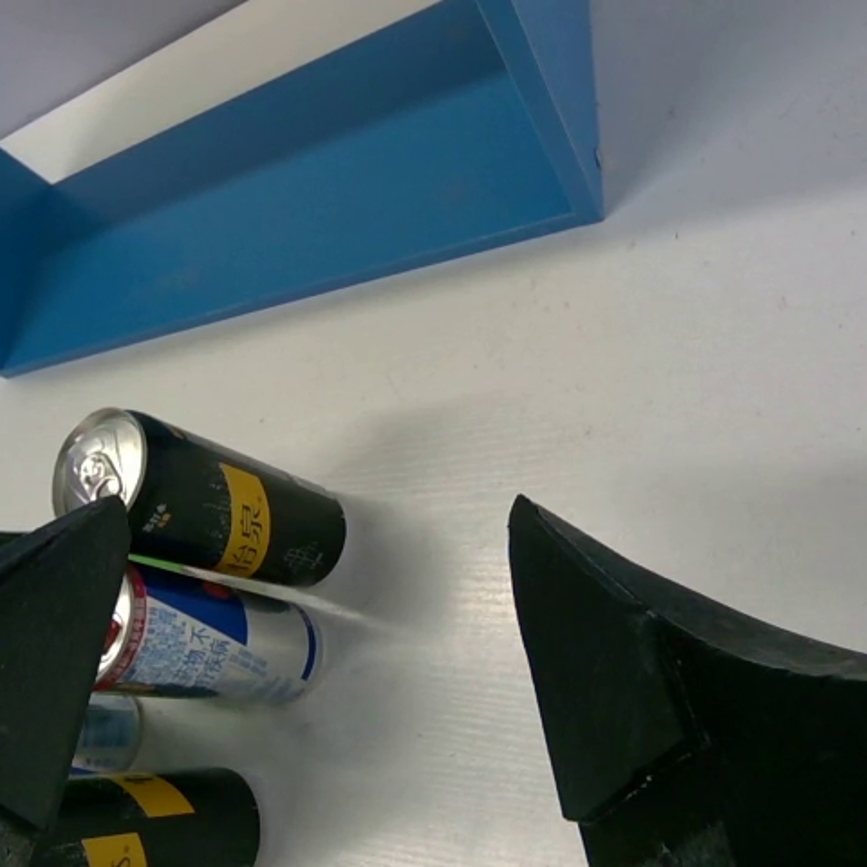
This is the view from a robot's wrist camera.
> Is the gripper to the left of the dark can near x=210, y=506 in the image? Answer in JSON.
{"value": false}
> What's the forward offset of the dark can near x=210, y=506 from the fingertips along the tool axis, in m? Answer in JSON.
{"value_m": 0.08}
